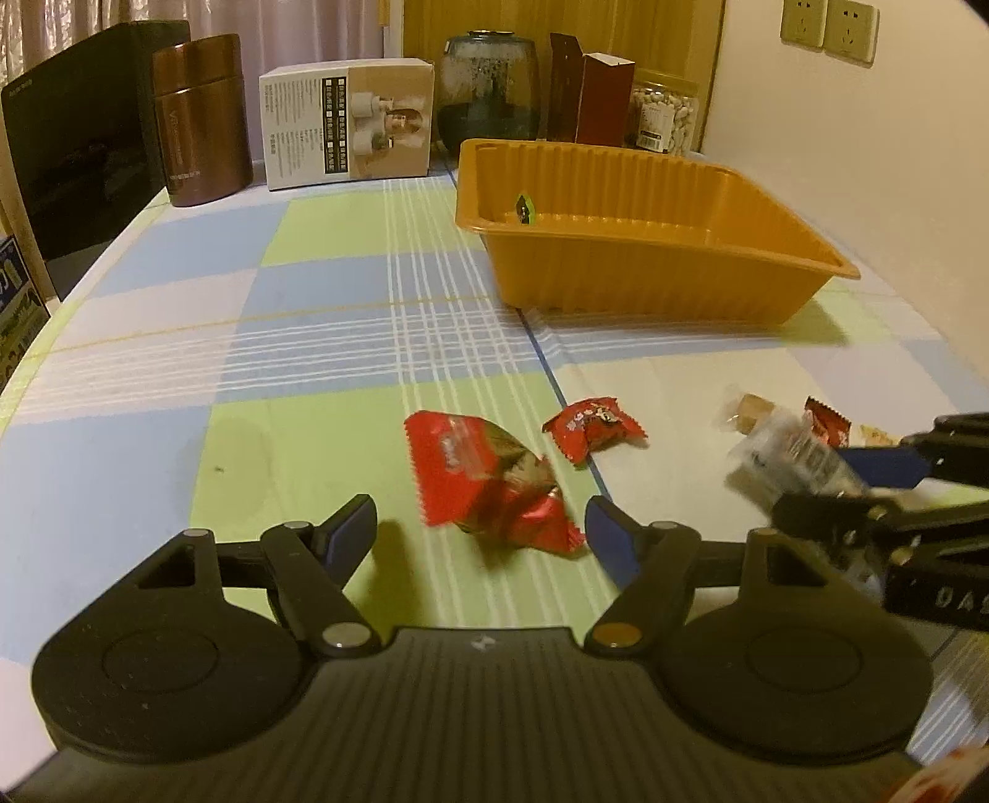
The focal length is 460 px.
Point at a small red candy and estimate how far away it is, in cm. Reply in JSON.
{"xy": [594, 425], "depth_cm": 20.1}
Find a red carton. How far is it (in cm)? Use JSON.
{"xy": [594, 99], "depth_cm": 47.4}
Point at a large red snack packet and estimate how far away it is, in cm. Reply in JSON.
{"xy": [488, 482], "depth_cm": 14.4}
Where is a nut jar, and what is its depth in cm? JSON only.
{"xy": [661, 117], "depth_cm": 51.5}
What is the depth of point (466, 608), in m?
0.151
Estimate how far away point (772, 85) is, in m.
0.474
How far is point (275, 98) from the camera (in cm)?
37.2
